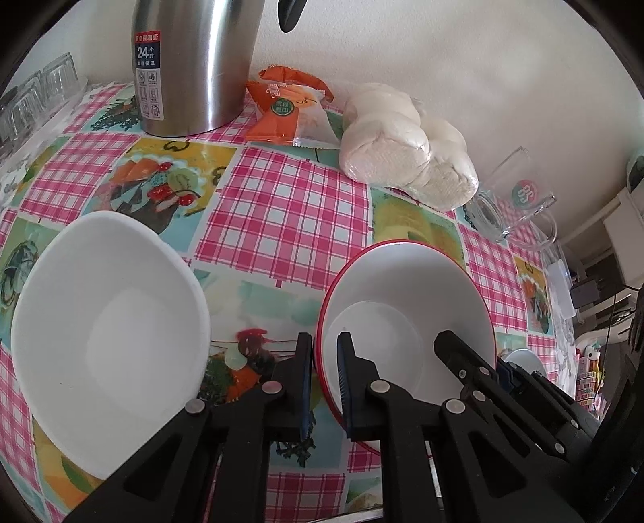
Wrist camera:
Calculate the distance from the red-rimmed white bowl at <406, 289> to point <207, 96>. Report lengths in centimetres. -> roughly 24 centimetres
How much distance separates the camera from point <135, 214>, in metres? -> Maybe 0.15 metres.
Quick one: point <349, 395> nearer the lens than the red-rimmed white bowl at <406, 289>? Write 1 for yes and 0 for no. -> 1
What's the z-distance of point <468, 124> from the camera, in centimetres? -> 29 centimetres or so.
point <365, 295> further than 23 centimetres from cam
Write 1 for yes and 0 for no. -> 0
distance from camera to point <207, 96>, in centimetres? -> The depth is 16 centimetres.
